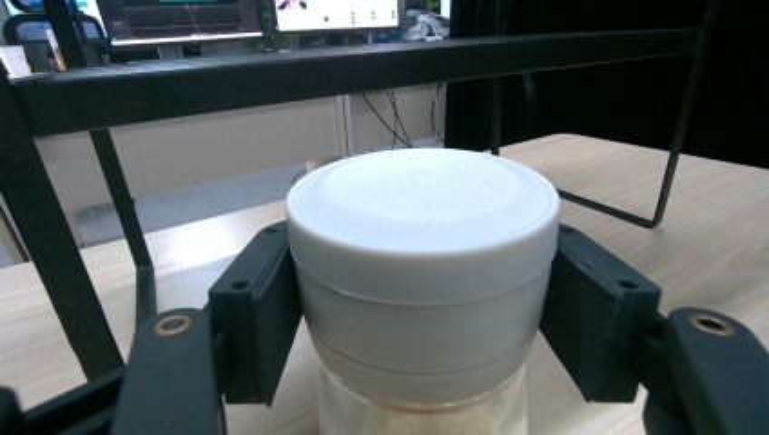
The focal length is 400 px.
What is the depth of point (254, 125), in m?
1.31
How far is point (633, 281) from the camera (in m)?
0.07
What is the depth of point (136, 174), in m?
1.21
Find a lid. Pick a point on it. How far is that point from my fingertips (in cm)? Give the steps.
Where the fingertips would meet: at (418, 244), depth ≈ 11.4 cm
Lid: at (421, 225), depth ≈ 6.9 cm
Ahead = object depth - fingertip depth = 6.9 - 11.4 = -4.5 cm
Right of the fingertips ≈ -0.3 cm
Down from the fingertips ≈ -0.6 cm
Straight-line distance = sqrt(ahead^2 + right^2 + down^2) = sqrt((-4.5)^2 + (-0.3)^2 + (-0.6)^2) = 4.5 cm
